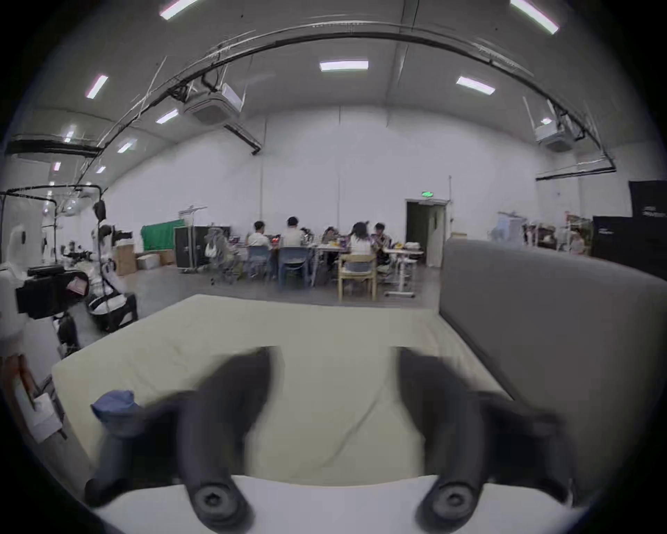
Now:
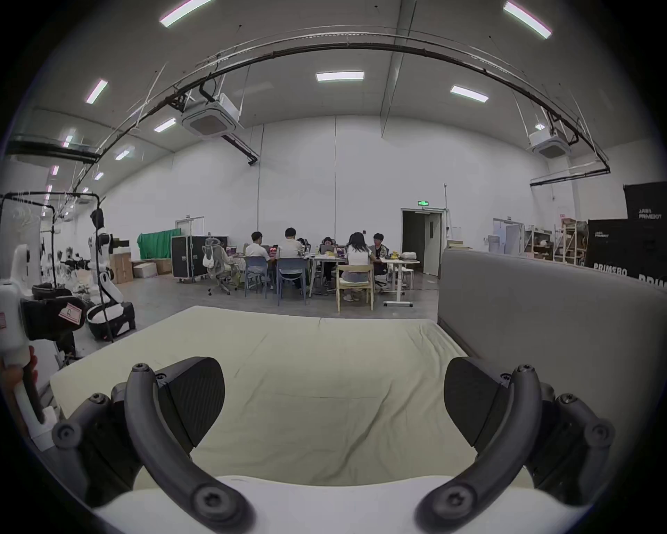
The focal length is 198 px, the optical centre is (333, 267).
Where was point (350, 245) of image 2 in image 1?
[353, 235]
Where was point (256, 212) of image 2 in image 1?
[259, 202]
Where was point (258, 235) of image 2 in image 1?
[261, 224]
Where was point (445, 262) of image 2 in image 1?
[448, 253]
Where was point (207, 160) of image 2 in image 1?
[210, 151]
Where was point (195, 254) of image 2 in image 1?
[197, 244]
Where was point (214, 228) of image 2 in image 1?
[217, 218]
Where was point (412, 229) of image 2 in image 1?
[416, 220]
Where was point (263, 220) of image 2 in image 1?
[267, 210]
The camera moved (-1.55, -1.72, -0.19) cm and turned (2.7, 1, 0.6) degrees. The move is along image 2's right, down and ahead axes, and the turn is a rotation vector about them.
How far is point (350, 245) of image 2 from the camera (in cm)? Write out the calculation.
Match in image 1: (353, 235)
Lens distortion: small
With the camera's turn undone = (353, 235) rotated by (-2.7, -1, -0.6) degrees = (349, 244)
Parallax in x = 349 − 350 = -1 px, too small to triangulate
Depth by eye ≈ 305.1 cm
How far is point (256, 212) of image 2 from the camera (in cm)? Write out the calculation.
Match in image 1: (259, 202)
Lens distortion: small
With the camera's turn undone = (259, 202) rotated by (-2.7, -1, -0.6) degrees = (255, 213)
Parallax in x = 255 − 256 = -1 px, too small to triangulate
Depth by eye ≈ 614.0 cm
